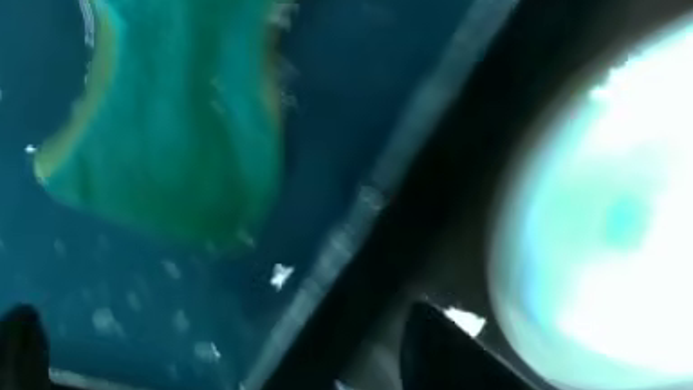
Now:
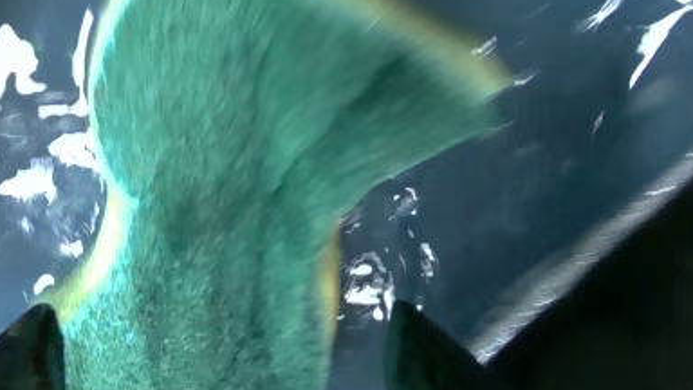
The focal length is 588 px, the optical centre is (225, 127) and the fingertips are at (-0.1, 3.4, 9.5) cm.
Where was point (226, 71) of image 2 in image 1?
out of view
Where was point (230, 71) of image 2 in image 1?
out of view
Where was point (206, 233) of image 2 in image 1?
[178, 34]
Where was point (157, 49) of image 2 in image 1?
out of view
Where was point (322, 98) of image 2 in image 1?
out of view
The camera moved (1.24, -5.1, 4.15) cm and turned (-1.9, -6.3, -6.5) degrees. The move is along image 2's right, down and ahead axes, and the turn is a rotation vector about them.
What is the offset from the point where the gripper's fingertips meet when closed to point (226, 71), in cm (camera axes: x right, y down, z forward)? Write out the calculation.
In image 1: out of view, so can't triangulate
Depth: about 10.1 cm
Right of the camera = (x - centre x) * depth / focal length = (226 - 225) * 10.1 / 588 = 0.0 cm
Down from the camera = (y - centre y) * depth / focal length = (71 - 127) * 10.1 / 588 = -1.0 cm
Offset = (right, down, depth) - fingertips = (0.0, -1.0, 10.1) - (-0.1, 3.4, 9.5) = (0.1, -4.4, 0.6) cm
Is that point where the fingertips would close? no
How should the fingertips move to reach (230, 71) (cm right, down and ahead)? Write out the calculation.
In image 1: out of view, so can't triangulate
Depth: about 10.1 cm
Right of the camera = (x - centre x) * depth / focal length = (230 - 225) * 10.1 / 588 = 0.1 cm
Down from the camera = (y - centre y) * depth / focal length = (71 - 127) * 10.1 / 588 = -1.0 cm
Offset = (right, down, depth) - fingertips = (0.1, -1.0, 10.1) - (-0.1, 3.4, 9.5) = (0.2, -4.4, 0.6) cm
Is that point where the fingertips would close? no
